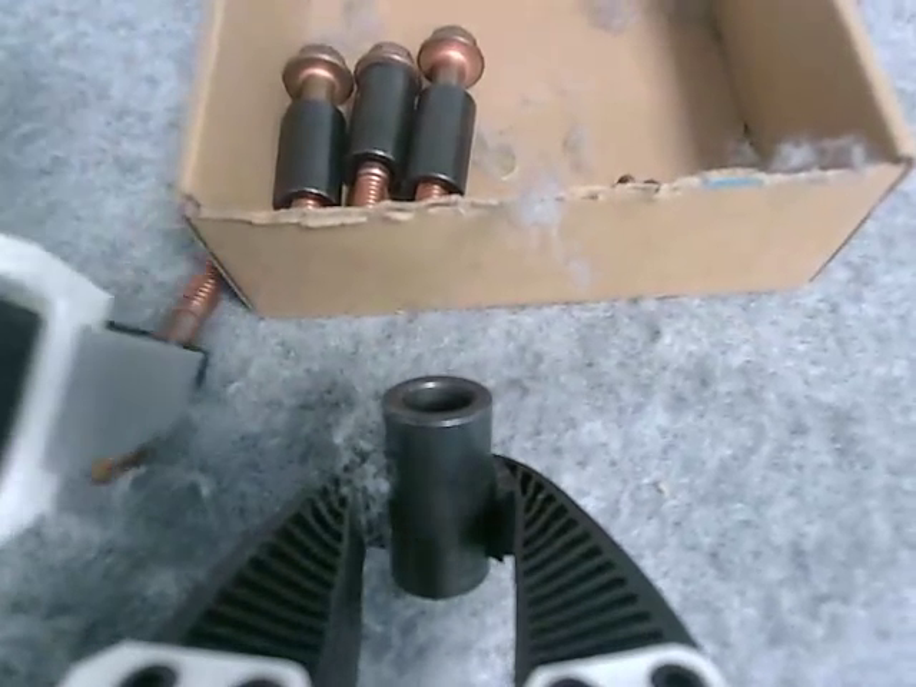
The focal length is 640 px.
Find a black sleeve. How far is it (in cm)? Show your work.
Location: (440, 488)
Endpoints: (430, 375), (456, 596)
Span in pixels = sqrt((456 - 430)**2 + (596 - 375)**2) = 223 px
Actual span ~ 3.9 cm
Distance = focal length * actual span / span in pixels = 640 * 3.9 / 223 = 11.2 cm
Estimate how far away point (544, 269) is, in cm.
16.2
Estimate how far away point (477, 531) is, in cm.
11.2
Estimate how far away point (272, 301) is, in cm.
16.8
